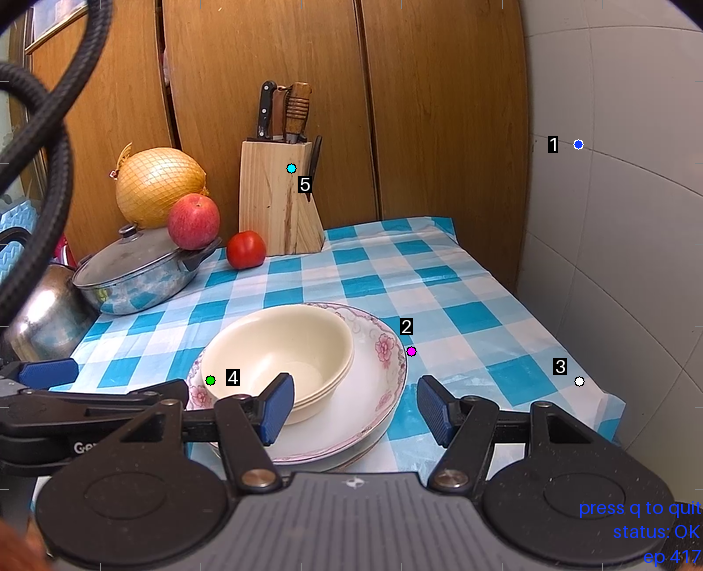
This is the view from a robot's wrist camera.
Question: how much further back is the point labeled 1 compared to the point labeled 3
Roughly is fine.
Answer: Approximately 21 cm

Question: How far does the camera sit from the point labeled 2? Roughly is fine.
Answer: Approximately 34 cm

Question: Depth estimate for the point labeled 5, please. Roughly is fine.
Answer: Approximately 51 cm

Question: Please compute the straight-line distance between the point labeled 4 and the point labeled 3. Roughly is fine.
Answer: Approximately 34 cm

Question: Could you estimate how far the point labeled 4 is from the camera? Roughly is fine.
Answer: Approximately 22 cm

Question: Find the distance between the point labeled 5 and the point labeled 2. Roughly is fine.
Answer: Approximately 37 cm

